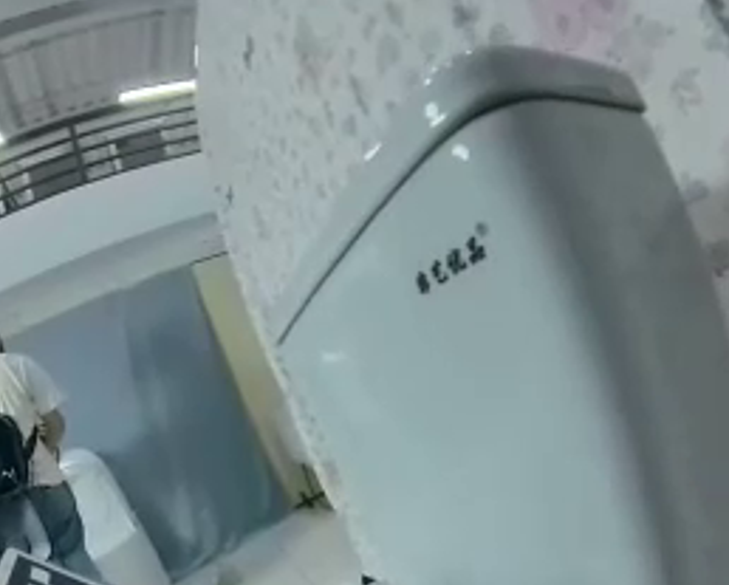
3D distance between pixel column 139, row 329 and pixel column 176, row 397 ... 0.492 m
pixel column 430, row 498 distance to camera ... 0.250 m
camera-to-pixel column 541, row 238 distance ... 0.143 m
